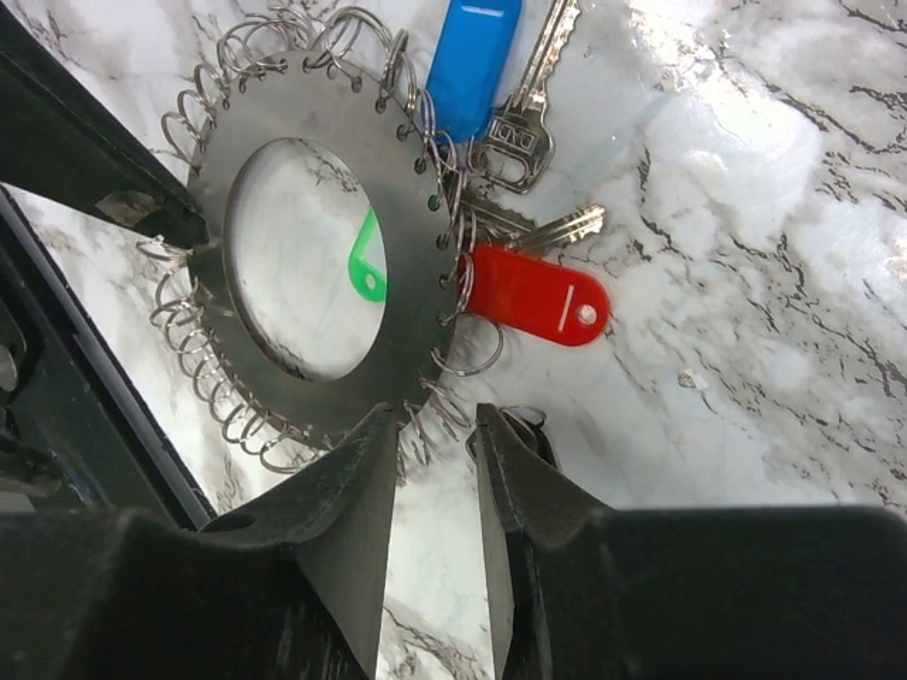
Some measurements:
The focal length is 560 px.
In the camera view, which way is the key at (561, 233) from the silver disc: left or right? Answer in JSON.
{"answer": "right"}
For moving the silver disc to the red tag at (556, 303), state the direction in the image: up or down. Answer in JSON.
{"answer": "down"}
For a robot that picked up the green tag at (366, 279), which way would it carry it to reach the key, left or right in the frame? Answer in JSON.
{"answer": "right"}
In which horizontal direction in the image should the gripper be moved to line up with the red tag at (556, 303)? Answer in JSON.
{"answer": "right"}
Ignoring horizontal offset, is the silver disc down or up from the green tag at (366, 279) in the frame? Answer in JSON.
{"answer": "up"}
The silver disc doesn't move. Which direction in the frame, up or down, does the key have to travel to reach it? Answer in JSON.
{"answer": "up"}
